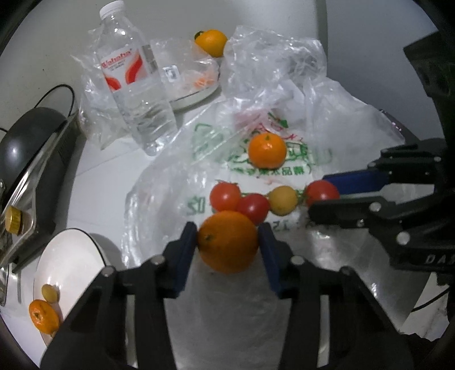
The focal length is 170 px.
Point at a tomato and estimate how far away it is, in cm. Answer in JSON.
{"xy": [255, 206], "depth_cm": 13.4}
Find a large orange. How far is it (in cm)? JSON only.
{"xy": [212, 40], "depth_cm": 33.8}
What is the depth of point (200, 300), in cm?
10.9
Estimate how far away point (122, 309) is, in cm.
5.1
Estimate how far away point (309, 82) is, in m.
0.185
